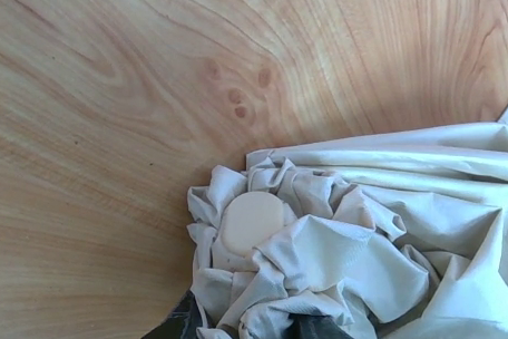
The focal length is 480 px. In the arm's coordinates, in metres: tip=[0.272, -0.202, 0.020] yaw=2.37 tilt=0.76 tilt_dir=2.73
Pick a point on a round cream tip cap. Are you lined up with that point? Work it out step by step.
Round cream tip cap: pixel (253, 220)
Going straight down, the gripper lands at: (219, 268)
Error right in the picture ~ 0.000 m
Error up in the picture ~ 0.027 m
Picture right, in the arm's axes = (cos(yaw), sin(yaw)) = (cos(2.37), sin(2.37)) = (-0.717, 0.697)
Picture up, in the arm's axes = (-sin(yaw), cos(yaw)) = (-0.697, -0.717)
Move = error right * picture right + error up * picture up = 0.000 * (-0.717, 0.697) + 0.027 * (-0.697, -0.717) = (-0.019, -0.019) m
New position = tip + move = (0.272, -0.202) + (-0.019, -0.019) = (0.253, -0.221) m
Distance to move = sqrt((-0.019)**2 + (-0.019)**2) = 0.027 m
Lined up (within 0.02 m)? 0.027 >= 0.02, so no
